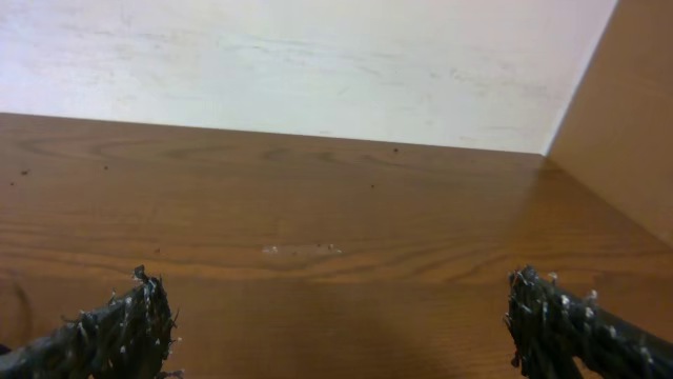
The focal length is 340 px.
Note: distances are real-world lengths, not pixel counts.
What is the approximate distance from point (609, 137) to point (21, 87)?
3.053 feet

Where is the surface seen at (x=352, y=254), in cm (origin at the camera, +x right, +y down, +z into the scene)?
(2.1, 7.0, 36.2)

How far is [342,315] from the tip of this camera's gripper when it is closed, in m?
0.21

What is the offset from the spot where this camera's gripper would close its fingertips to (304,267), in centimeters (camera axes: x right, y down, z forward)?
(-2.8, 4.4, 24.2)

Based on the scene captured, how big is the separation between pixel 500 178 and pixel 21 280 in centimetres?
61.4

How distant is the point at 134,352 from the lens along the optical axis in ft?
0.25

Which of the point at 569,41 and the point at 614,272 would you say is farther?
the point at 569,41

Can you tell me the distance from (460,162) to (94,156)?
567 millimetres

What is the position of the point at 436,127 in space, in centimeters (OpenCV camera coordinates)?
(19.2, -11.1, 63.1)

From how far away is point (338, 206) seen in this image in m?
0.43

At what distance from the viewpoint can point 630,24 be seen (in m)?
0.53

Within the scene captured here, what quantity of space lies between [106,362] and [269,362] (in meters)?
0.21

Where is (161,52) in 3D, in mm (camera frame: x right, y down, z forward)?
(-263, -207, 517)

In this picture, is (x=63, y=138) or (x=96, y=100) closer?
(x=63, y=138)

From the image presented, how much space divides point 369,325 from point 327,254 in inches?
3.60

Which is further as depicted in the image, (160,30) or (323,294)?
(160,30)

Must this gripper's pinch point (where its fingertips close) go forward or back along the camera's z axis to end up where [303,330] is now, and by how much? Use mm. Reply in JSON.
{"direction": "forward", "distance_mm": 183}

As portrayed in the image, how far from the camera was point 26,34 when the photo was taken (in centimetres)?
48.6

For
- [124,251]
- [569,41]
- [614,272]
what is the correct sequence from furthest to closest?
[569,41] → [614,272] → [124,251]

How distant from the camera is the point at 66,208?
1.204 ft

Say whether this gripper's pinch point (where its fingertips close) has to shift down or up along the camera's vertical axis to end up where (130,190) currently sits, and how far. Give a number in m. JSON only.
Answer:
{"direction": "up", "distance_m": 0.032}

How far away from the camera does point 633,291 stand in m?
0.37

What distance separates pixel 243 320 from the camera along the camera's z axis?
279mm

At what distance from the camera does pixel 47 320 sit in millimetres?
257

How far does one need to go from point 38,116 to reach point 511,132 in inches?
32.46

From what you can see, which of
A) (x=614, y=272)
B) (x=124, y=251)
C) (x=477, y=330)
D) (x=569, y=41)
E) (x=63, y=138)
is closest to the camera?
(x=477, y=330)

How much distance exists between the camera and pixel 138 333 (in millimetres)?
78
